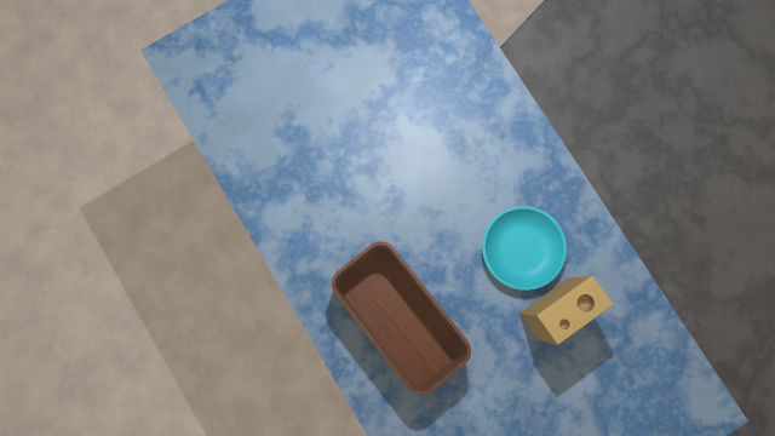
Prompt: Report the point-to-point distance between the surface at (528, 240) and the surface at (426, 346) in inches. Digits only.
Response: 6.1

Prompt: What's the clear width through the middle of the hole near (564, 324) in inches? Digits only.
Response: 0.4

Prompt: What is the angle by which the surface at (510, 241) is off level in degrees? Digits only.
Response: 0

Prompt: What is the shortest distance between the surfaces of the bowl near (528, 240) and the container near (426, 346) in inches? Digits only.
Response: 2.6

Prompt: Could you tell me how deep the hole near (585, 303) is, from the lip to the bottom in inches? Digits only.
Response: 0.5

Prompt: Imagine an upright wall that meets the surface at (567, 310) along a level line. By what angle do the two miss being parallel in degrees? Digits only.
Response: 90

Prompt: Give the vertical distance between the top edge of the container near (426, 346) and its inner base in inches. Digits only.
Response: 1.9

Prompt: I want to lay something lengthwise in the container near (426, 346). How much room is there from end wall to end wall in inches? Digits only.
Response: 5.5

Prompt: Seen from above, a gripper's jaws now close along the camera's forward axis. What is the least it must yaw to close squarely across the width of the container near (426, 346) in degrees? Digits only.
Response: 51

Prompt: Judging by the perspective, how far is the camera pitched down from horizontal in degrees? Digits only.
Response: 83

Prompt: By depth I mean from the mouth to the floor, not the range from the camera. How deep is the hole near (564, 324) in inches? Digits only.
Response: 0.3

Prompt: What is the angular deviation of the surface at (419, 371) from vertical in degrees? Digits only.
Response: 90

